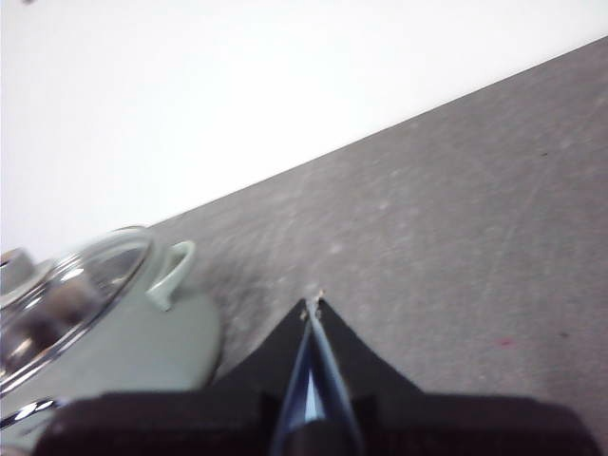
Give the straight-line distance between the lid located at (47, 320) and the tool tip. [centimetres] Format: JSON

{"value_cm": 45.0}

